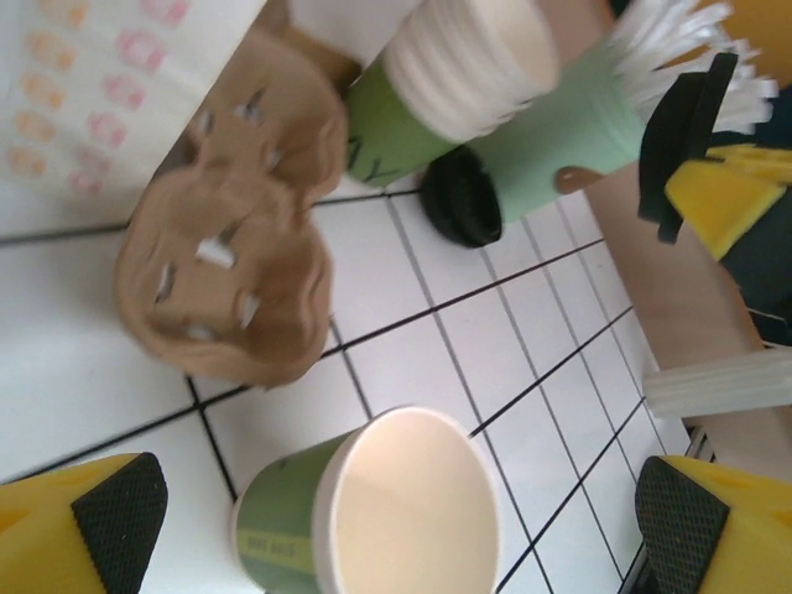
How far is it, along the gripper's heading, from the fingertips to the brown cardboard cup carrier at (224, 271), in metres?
Looks like 0.187 metres.
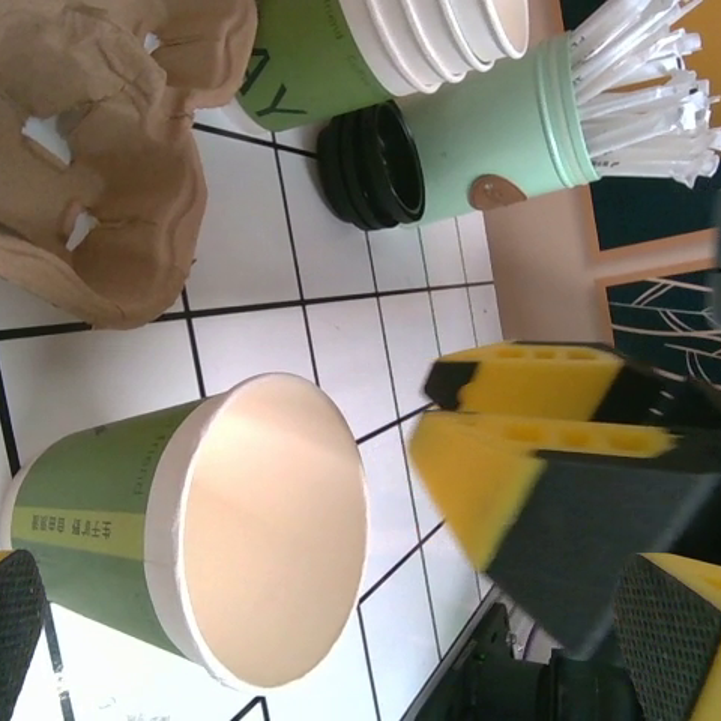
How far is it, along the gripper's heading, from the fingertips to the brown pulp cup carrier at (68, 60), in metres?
Looks like 0.177 metres.
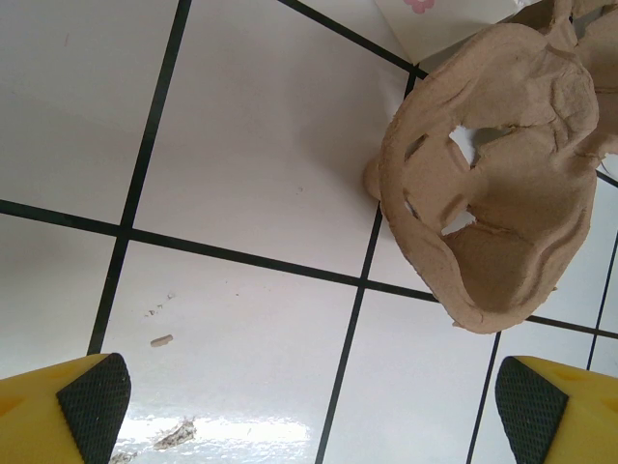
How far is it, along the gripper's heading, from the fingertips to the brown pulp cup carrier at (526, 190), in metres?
Looks like 0.105 metres.
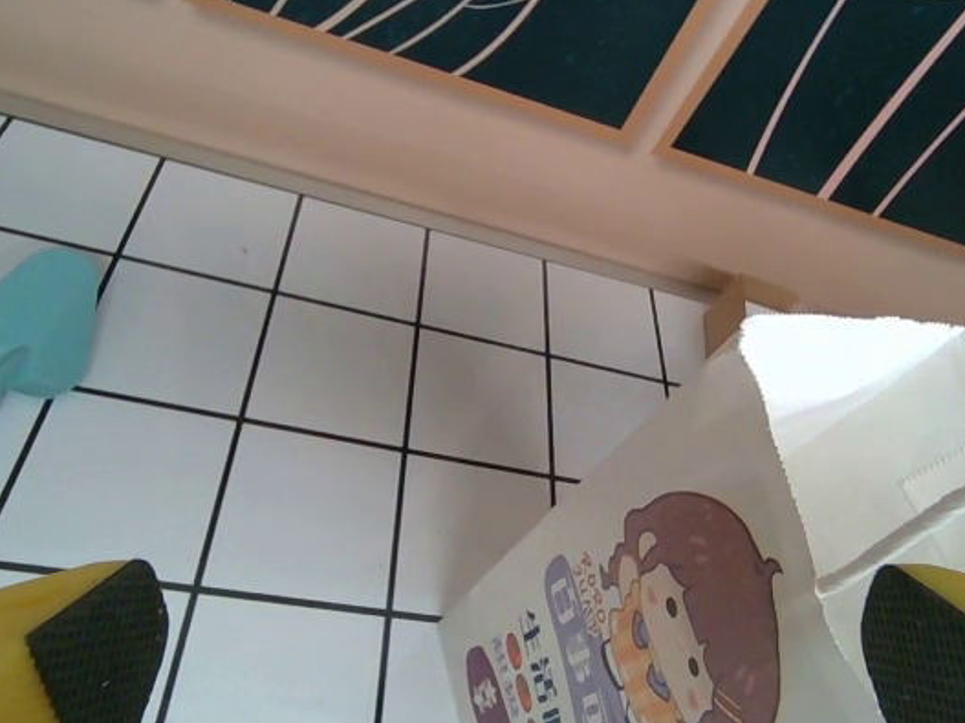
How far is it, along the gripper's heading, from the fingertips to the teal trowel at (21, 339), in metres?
Looks like 0.283 metres.
